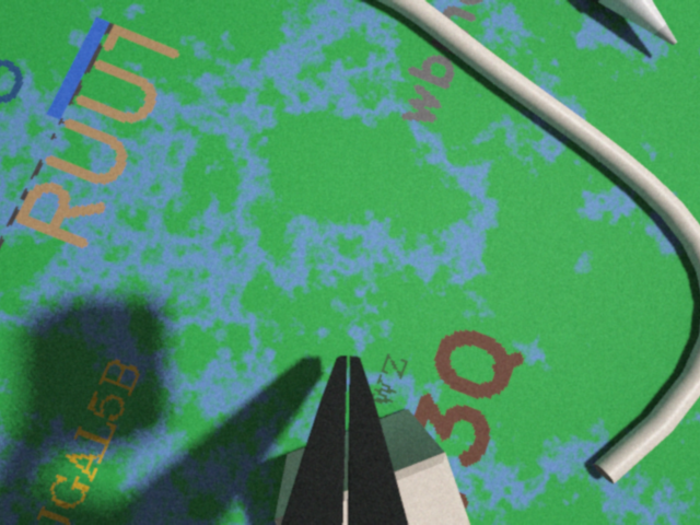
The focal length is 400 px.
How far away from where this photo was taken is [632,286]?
13.3cm

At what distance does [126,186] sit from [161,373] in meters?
0.058

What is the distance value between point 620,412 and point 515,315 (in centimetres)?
4.5

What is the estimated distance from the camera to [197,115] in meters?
0.127

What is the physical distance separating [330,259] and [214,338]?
0.042m

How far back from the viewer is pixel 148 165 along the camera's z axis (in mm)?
124

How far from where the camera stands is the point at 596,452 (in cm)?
12.7

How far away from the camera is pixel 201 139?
4.96 inches

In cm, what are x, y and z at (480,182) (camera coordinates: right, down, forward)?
(4.2, -2.6, 13.2)

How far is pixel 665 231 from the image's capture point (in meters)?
0.136

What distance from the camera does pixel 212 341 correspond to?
0.120m

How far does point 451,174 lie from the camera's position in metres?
0.132

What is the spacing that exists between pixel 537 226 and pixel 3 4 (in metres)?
0.183

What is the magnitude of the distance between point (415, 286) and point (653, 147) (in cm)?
9.6

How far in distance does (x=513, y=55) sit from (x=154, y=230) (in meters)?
0.131

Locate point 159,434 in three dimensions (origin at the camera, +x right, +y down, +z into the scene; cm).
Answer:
(-5.6, 5.0, 11.7)

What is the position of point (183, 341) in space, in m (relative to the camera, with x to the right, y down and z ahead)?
(-0.050, 0.024, 0.120)

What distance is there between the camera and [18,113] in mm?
122
